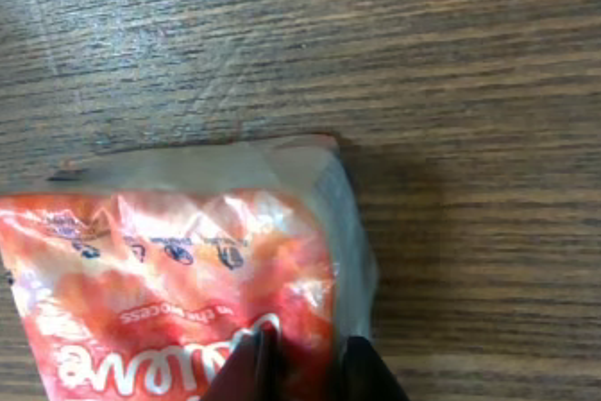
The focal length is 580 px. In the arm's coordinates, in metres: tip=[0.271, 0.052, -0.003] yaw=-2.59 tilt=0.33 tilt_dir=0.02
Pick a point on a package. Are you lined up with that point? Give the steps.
Package: at (177, 247)
Where the gripper would land: (303, 363)
Gap right in the picture ~ -0.018 m
Gap up in the picture ~ 0.020 m
Picture right, in the arm's axes = (cos(yaw), sin(yaw)) = (cos(-2.59), sin(-2.59)) = (-0.852, -0.524)
Picture up, in the arm's axes = (-sin(yaw), cos(yaw)) = (0.524, -0.852)
Move = gap right * picture right + gap up * picture up = -0.018 * (-0.852, -0.524) + 0.020 * (0.524, -0.852) = (0.026, -0.008) m
Target = tip + move = (0.271, 0.052) + (0.026, -0.008) = (0.297, 0.044) m
Distance to move = sqrt(0.026**2 + (-0.008)**2) = 0.027 m
Lined up (within 0.02 m)? 0.027 >= 0.02, so no
